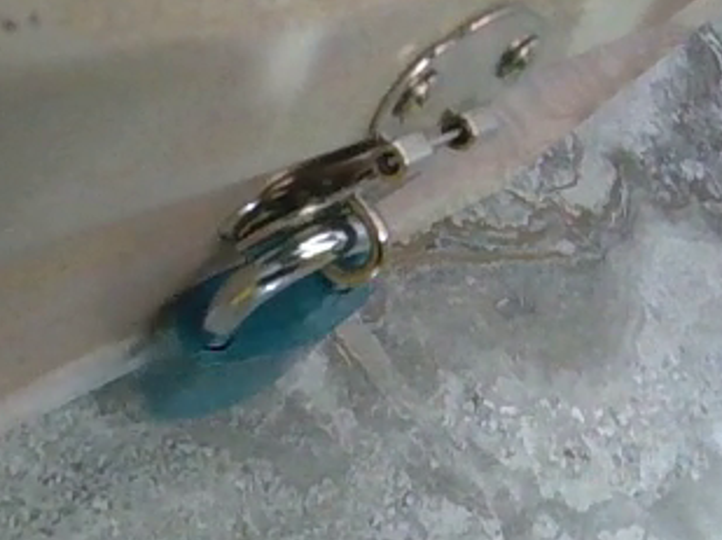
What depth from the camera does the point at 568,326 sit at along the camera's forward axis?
20.0 cm

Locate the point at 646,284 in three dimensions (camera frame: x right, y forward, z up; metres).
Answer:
(0.067, 0.225, -0.003)

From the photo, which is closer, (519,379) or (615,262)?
(519,379)

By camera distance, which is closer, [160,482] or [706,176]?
[160,482]

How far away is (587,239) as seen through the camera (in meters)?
0.220

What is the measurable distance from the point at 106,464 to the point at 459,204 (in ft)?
0.321

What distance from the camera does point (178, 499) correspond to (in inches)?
5.02

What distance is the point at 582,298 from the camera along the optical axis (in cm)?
20.7

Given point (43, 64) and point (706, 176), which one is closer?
point (43, 64)

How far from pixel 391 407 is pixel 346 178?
78mm

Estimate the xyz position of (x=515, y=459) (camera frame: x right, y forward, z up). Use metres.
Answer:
(0.027, 0.170, -0.034)

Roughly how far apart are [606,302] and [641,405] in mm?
24

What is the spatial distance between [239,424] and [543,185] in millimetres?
110

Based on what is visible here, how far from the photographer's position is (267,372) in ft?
0.473

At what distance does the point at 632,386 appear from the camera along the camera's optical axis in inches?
7.91

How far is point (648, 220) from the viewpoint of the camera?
0.240m

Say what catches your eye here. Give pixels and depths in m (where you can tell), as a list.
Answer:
- marble table (552,471): 0.174 m
- hasp (447,85)
- padlock (260,326)

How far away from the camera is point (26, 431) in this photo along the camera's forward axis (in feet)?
0.391
